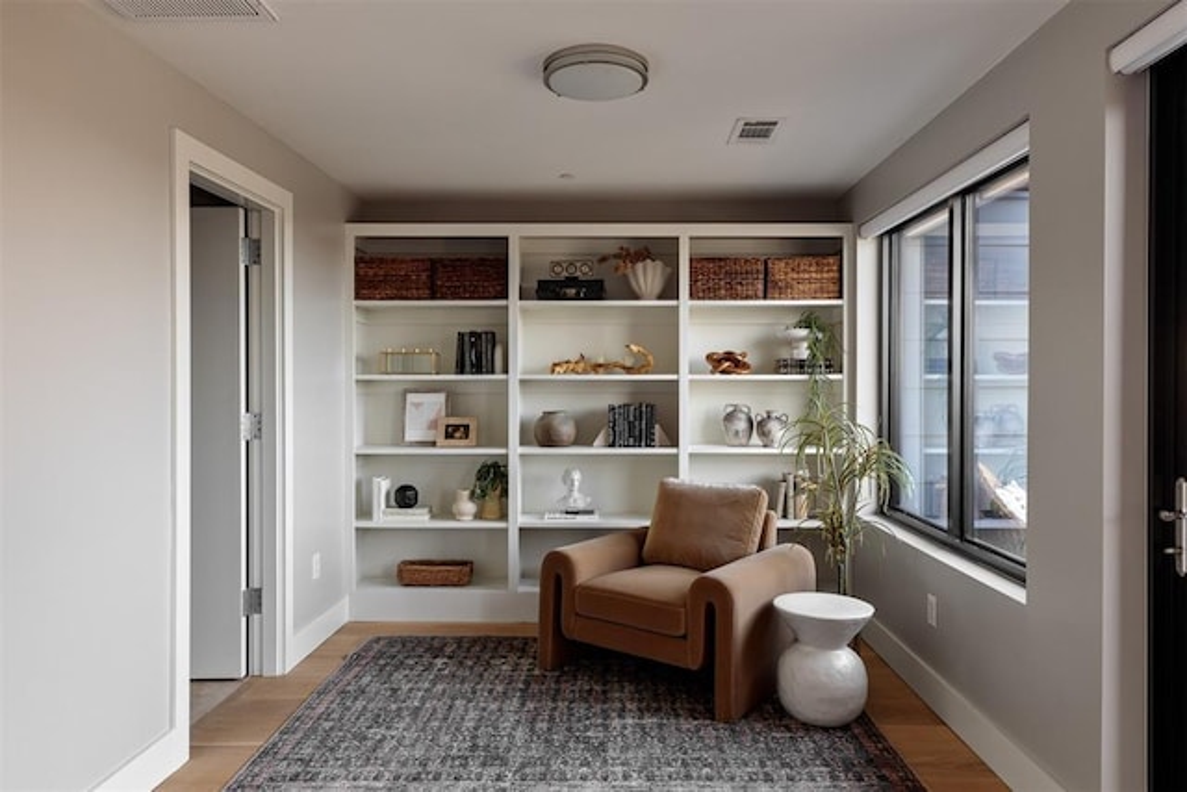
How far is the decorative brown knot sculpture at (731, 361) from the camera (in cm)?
455.9
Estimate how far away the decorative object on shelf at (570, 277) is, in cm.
453.9
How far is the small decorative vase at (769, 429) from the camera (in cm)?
454.7
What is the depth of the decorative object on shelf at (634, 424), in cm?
452.3
